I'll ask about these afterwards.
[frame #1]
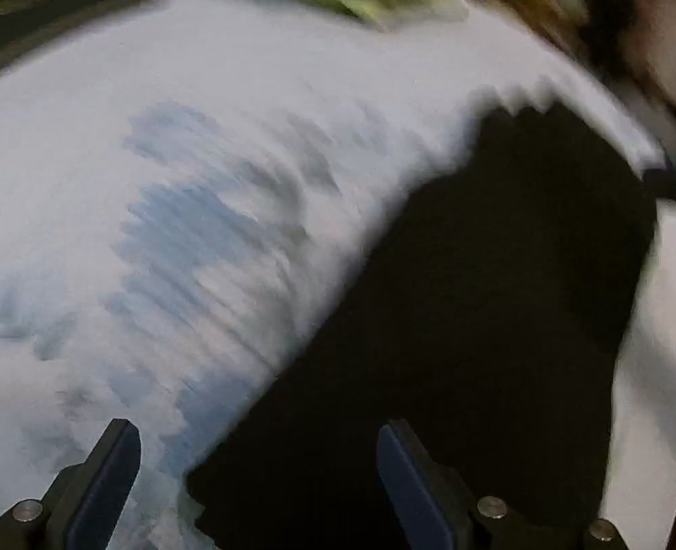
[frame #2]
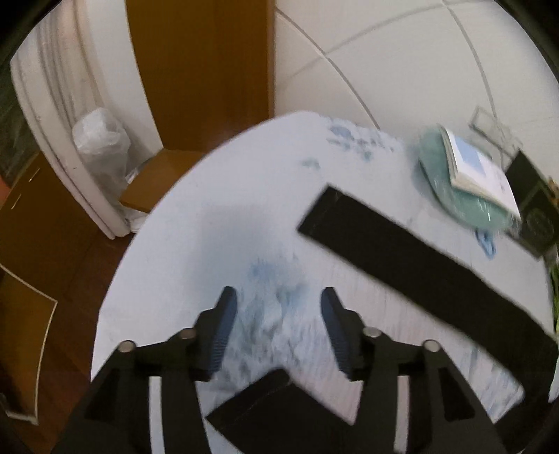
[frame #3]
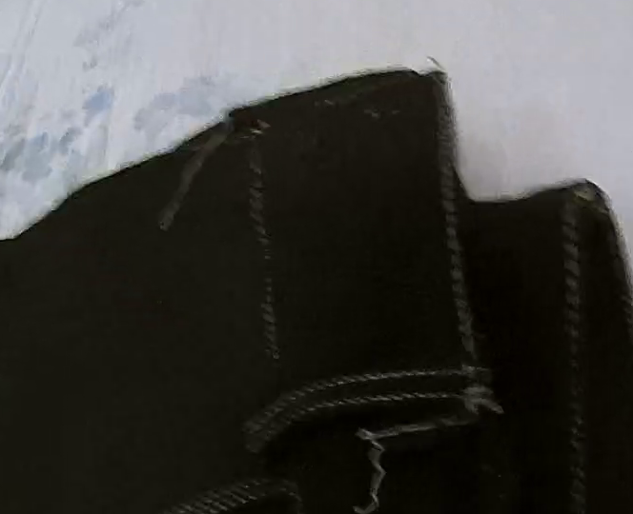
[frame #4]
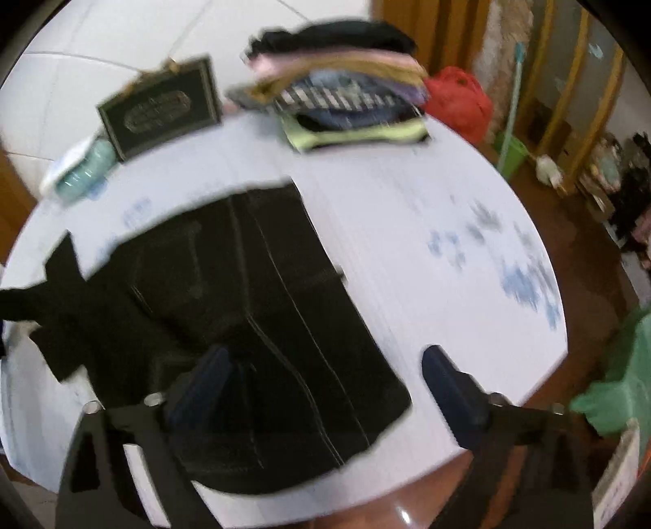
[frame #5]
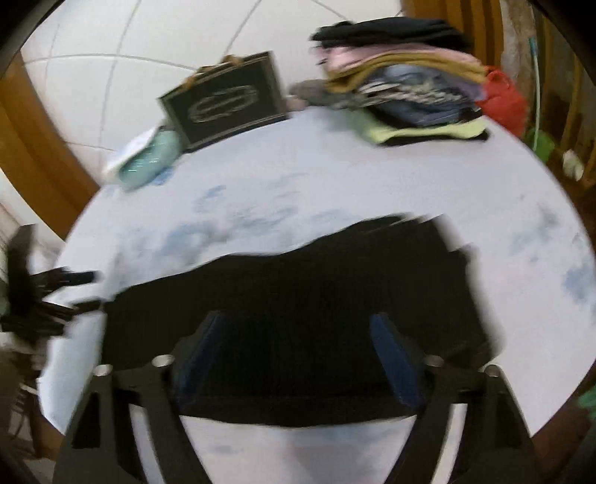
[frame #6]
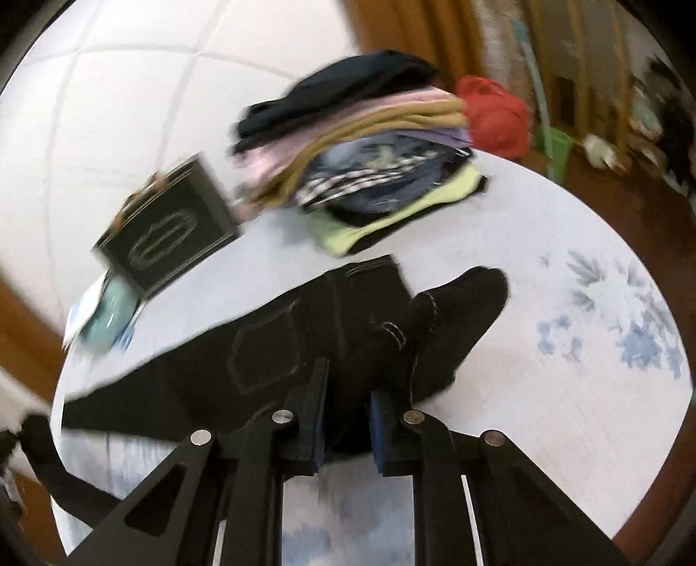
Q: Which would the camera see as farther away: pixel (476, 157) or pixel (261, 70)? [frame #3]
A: Of pixel (476, 157) and pixel (261, 70), the one sitting further away is pixel (261, 70).
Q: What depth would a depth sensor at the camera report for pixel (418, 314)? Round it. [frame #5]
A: Pixel (418, 314) has a depth from the camera of 17 cm.
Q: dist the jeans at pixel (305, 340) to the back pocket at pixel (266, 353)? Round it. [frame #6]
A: The direct distance between the jeans at pixel (305, 340) and the back pocket at pixel (266, 353) works out to 5 cm.
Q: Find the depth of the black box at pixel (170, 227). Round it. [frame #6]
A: From the lens, the black box at pixel (170, 227) is about 40 cm away.
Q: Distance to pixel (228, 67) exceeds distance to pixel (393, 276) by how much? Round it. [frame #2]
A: The extra depth of pixel (228, 67) over pixel (393, 276) is 15 cm.
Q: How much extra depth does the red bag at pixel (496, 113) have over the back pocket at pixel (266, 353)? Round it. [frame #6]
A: The depth gap between the back pocket at pixel (266, 353) and the farther red bag at pixel (496, 113) is 28 cm.
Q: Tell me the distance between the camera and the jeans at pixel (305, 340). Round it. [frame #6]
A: The jeans at pixel (305, 340) have a depth from the camera of 27 cm.
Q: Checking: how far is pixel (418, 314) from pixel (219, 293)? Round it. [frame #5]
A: The distance separating pixel (418, 314) and pixel (219, 293) is roughly 19 cm.
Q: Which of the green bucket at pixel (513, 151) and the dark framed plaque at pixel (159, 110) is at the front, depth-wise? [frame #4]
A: Between the green bucket at pixel (513, 151) and the dark framed plaque at pixel (159, 110), the one that comes first in depth is the dark framed plaque.
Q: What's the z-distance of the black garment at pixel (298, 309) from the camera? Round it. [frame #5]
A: The black garment at pixel (298, 309) appears at a camera distance of 20 cm.
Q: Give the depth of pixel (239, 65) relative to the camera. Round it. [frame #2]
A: Along the camera's viewing axis, pixel (239, 65) is 40 cm out.
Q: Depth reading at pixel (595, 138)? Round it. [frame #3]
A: The camera depth at pixel (595, 138) is 17 cm.
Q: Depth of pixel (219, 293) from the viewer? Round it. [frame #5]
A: From the lens, pixel (219, 293) is about 23 cm away.
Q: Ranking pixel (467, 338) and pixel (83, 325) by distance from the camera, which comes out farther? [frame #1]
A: Between pixel (467, 338) and pixel (83, 325), the one lying at greater depth is pixel (467, 338).
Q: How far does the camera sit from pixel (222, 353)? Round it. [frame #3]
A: The estimated depth of pixel (222, 353) from the camera is 15 cm.
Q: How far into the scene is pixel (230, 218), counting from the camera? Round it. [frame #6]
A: Seen from the camera, pixel (230, 218) lies at a depth of 45 cm.
